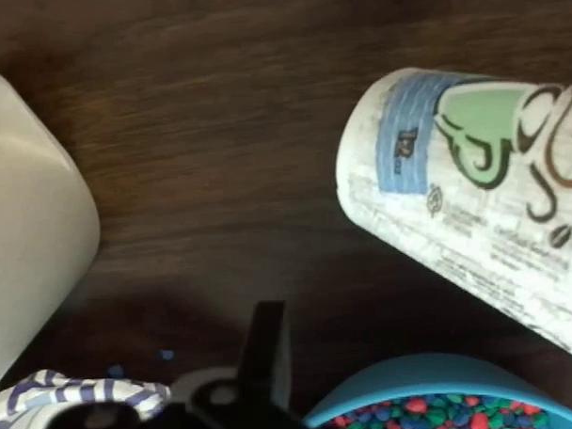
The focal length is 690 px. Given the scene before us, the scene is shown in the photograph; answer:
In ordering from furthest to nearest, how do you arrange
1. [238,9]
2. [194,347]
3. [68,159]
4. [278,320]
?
1. [194,347]
2. [68,159]
3. [238,9]
4. [278,320]

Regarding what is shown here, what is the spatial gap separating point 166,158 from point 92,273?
0.067 metres

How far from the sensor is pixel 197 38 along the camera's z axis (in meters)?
0.266

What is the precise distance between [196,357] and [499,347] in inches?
5.51

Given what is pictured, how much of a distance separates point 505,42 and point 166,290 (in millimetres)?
178

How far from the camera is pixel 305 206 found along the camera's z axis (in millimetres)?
289

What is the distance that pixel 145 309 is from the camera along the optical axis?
1.049ft

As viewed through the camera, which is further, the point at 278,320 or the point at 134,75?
the point at 134,75

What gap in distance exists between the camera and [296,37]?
0.857 feet

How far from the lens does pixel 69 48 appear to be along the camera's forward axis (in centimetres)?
27.5

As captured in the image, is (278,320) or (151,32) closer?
(278,320)

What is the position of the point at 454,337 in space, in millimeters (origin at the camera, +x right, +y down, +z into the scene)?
(76, 55, 303)

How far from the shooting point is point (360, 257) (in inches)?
11.61

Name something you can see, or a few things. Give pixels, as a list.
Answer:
- tipped cup (541, 203)

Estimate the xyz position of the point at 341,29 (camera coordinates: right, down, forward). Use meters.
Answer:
(0.021, -0.069, 0.258)

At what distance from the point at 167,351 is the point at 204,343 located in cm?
1.8

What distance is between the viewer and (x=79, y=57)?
0.276 m

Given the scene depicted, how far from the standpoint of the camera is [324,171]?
0.923ft
